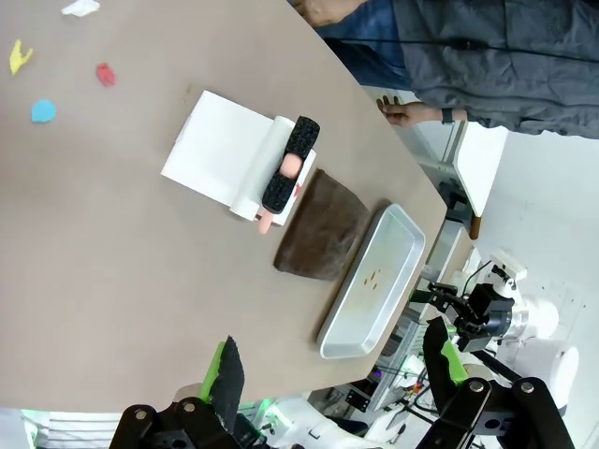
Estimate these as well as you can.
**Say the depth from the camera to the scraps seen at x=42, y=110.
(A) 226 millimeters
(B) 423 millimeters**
A

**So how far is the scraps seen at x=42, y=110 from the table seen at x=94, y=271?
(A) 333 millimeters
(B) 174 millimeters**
B

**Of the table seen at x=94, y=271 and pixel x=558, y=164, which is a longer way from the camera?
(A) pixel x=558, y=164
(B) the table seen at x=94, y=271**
A

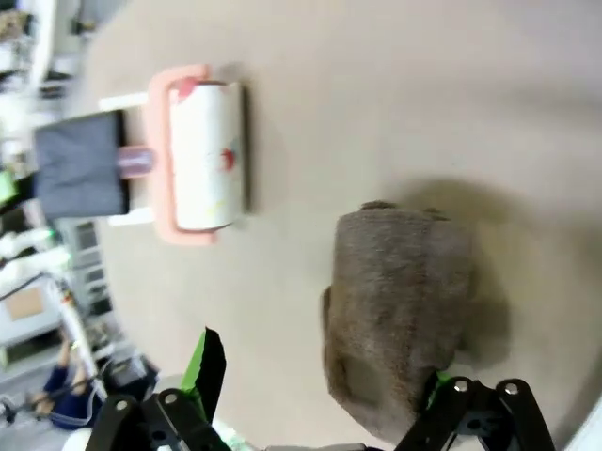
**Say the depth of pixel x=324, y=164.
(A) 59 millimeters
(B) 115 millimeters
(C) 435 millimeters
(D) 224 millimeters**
D

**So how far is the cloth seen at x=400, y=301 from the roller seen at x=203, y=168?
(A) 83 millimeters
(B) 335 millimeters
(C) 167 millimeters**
C

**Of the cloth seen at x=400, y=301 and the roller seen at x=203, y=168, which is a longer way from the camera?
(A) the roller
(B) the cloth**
A

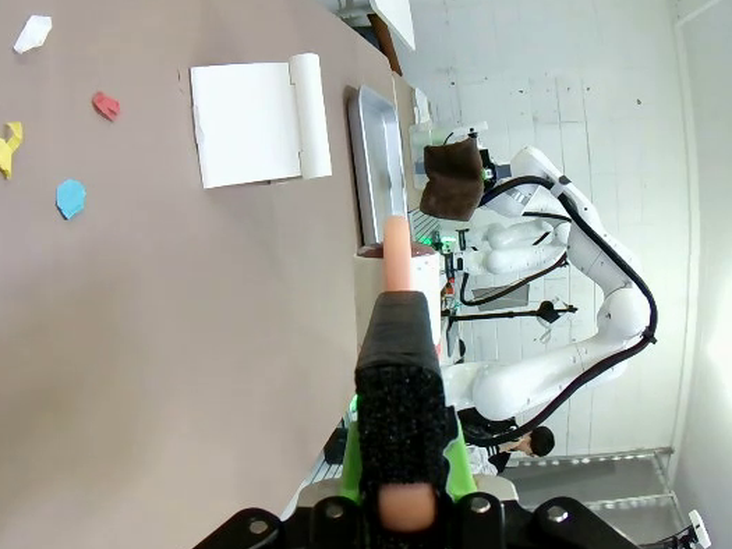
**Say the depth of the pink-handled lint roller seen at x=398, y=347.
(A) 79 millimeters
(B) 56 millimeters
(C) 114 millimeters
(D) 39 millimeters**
C

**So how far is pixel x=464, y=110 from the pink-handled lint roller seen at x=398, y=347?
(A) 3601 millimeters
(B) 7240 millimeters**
A

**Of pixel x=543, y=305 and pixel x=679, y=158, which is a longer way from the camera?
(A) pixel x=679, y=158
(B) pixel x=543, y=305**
A

